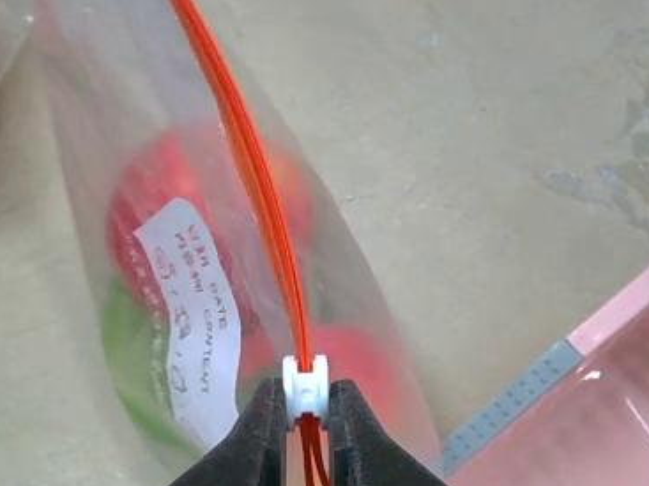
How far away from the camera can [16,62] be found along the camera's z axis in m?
0.45

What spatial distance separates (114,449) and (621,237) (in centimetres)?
28.6

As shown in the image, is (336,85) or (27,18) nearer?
(336,85)

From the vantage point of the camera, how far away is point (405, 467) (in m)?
0.09

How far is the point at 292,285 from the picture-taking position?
150 millimetres

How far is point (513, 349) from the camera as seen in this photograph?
1.140 ft

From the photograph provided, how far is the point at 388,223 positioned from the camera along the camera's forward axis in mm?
379

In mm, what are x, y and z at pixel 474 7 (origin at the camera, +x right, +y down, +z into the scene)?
(88, -136, 422)

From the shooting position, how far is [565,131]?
38.8 centimetres

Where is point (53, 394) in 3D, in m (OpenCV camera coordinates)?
(-0.146, 0.082, 0.364)

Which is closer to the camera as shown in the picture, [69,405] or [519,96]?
[69,405]

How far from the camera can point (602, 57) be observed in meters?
0.40

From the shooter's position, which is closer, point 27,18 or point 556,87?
point 556,87

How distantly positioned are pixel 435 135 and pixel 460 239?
63mm

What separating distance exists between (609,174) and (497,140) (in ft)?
0.20

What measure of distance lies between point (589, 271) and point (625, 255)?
2.0 cm

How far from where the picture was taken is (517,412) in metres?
0.26
